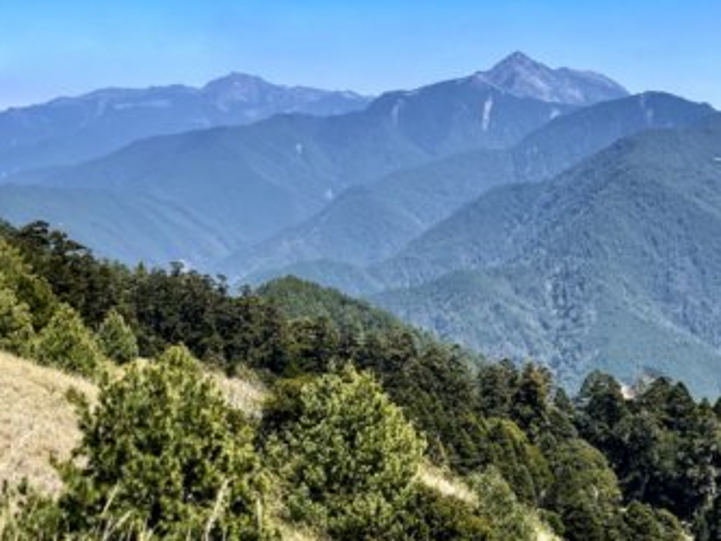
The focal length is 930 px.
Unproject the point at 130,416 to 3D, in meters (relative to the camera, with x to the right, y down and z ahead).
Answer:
(-3.22, 2.05, 13.36)

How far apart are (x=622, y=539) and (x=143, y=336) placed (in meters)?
41.9

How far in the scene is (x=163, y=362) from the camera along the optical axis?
45.8ft

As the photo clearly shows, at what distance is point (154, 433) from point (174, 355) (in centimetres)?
131

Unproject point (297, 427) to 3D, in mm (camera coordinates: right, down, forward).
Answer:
(-2237, 5621, 33885)

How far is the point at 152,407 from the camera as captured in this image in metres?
13.4

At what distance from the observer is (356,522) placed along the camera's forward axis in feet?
97.2

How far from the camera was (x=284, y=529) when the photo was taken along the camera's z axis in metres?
26.6

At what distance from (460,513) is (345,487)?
14.6 ft

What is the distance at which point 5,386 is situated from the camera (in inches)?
1064

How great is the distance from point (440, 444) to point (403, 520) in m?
40.2

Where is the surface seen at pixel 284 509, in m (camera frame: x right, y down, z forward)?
(-2.42, 7.67, 30.46)

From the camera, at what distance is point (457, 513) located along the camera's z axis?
28.6 m

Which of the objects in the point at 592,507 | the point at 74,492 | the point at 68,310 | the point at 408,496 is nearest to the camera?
the point at 74,492

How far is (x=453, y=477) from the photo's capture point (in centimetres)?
6024

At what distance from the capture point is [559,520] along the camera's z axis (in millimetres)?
69008

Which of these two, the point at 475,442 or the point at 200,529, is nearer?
the point at 200,529

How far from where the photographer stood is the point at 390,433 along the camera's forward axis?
32.4 metres

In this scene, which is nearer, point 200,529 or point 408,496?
point 200,529

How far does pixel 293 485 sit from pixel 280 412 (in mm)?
10487

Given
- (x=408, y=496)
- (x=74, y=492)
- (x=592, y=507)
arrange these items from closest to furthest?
(x=74, y=492) → (x=408, y=496) → (x=592, y=507)

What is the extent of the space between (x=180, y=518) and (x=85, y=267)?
69.8 m

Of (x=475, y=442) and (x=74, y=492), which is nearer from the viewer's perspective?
(x=74, y=492)
